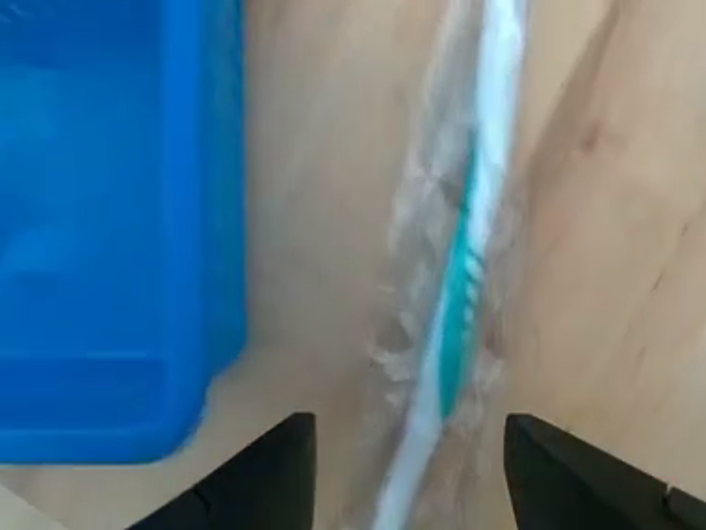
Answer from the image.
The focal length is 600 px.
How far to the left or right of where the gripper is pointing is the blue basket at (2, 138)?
That's 0.09 metres left.
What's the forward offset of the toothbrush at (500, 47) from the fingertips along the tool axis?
About 0.03 metres along the axis.
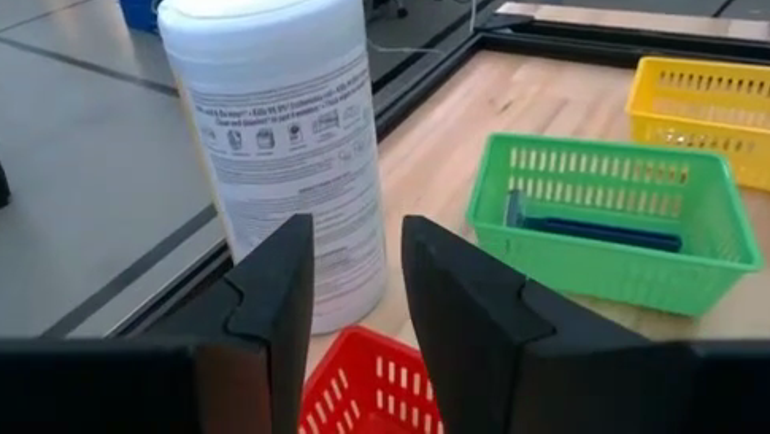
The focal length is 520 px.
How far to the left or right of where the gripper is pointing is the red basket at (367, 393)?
That's 0.02 metres right.
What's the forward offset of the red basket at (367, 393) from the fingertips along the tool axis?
About 0.12 metres along the axis.
